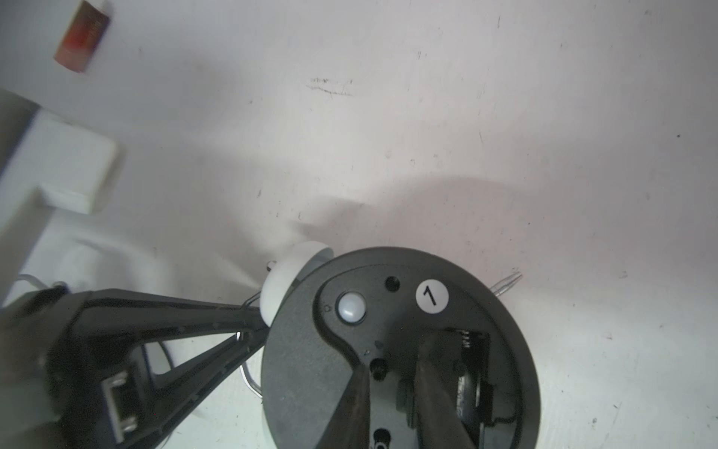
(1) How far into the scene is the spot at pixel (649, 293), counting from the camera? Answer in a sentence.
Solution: It's 5.3 in away.
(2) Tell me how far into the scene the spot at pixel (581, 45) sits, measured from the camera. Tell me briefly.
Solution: Roughly 5.6 in from the viewpoint.
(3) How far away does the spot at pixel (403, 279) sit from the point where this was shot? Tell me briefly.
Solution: 4.1 in from the camera.
